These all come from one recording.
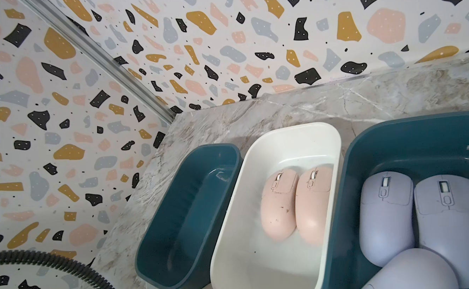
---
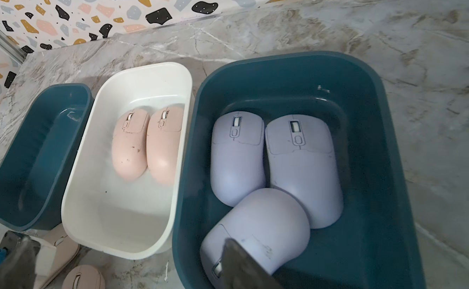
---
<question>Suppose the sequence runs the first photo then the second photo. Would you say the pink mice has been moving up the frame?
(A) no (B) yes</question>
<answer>B</answer>
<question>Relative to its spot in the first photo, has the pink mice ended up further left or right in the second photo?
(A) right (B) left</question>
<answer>B</answer>
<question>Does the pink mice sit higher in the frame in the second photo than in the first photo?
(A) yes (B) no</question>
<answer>A</answer>
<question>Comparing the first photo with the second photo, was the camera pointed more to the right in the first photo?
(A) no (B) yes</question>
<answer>A</answer>
